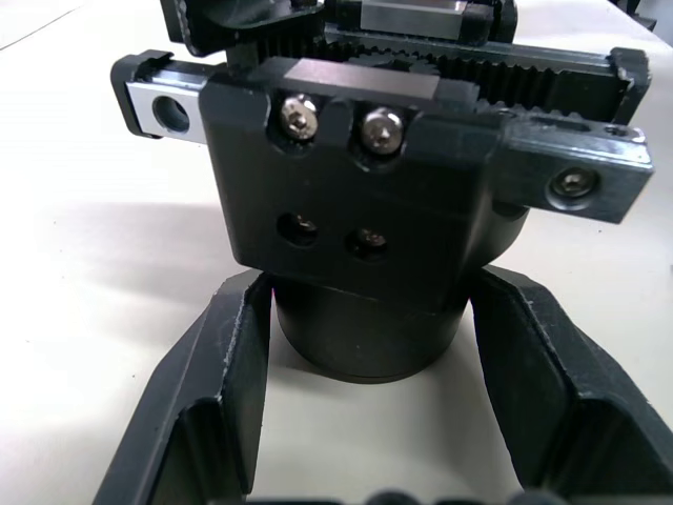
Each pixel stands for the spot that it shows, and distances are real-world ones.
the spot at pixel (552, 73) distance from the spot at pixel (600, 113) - 1 centimetre
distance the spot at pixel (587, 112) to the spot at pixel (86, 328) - 11 centimetres
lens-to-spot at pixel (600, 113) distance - 6 centimetres
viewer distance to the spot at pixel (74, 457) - 8 centimetres
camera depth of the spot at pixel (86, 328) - 10 centimetres
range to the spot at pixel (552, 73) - 6 centimetres
